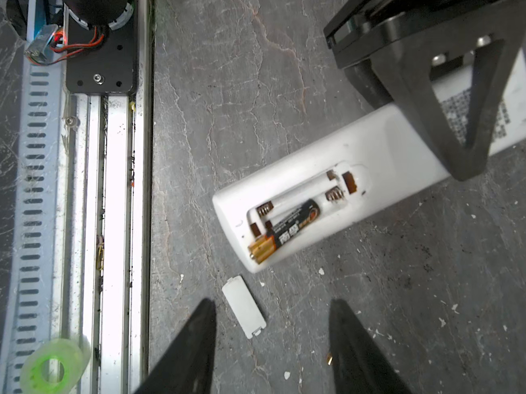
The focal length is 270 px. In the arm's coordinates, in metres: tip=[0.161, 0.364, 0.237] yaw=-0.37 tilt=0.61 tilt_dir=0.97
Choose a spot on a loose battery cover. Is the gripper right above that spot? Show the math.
Loose battery cover: at (243, 305)
Where the gripper would land: (255, 269)
Gap right in the picture ≈ 0.004 m
Gap up in the picture ≈ -0.078 m
Picture right, in the arm's axes = (cos(yaw), sin(yaw)) = (cos(-0.37), sin(-0.37)) = (0.932, -0.362)
Picture up, in the arm's axes = (-sin(yaw), cos(yaw)) = (0.362, 0.932)
Move = gap right · picture right + gap up · picture up = 0.004 · (0.932, -0.362) + (-0.078) · (0.362, 0.932) = (-0.025, -0.074) m
New position = tip + move = (0.161, 0.364) + (-0.025, -0.074) = (0.136, 0.290) m
Length of the move = √((-0.025)² + (-0.074)²) = 0.078 m
Lined up (within 0.02 m)? 0.078 ≥ 0.02, so no
